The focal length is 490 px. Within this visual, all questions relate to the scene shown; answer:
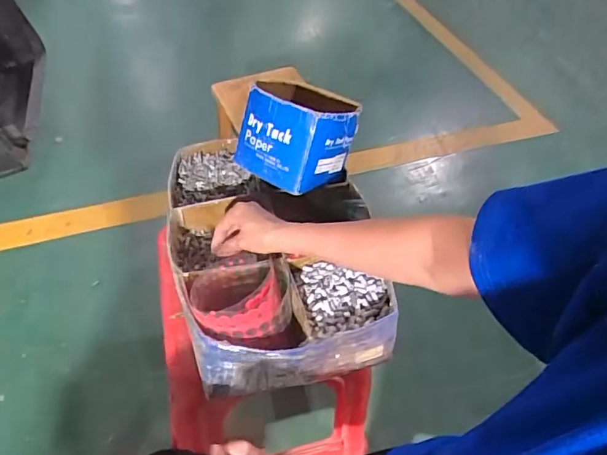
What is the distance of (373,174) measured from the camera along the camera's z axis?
1.58 metres

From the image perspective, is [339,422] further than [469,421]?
No

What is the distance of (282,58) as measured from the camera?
7.978 feet

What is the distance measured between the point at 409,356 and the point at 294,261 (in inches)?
20.96

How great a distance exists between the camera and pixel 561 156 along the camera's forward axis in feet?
5.76

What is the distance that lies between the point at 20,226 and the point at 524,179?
162.2cm

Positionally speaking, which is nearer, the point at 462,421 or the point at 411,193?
the point at 462,421

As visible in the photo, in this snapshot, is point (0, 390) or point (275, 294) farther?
point (0, 390)

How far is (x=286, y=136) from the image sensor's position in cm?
64.7

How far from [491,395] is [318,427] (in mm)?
396

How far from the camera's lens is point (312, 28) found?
265.9 cm

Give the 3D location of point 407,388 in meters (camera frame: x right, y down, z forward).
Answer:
(0.227, 0.352, 1.070)

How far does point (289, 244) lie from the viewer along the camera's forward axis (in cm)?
58.2

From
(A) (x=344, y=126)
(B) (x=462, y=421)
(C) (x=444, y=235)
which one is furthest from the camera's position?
(B) (x=462, y=421)

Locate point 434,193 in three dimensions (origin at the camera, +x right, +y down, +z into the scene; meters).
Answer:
(0.416, -0.106, 1.547)

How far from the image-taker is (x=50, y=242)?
4.463 feet

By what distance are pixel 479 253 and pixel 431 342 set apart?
2.355 feet

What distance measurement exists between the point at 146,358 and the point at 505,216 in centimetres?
100.9

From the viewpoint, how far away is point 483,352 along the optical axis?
1.07 m

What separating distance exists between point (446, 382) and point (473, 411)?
3.79 inches

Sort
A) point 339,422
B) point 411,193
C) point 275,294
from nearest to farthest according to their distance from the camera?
1. point 275,294
2. point 339,422
3. point 411,193

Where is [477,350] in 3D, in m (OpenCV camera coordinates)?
(0.381, 0.270, 1.072)

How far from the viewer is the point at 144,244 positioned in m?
1.35
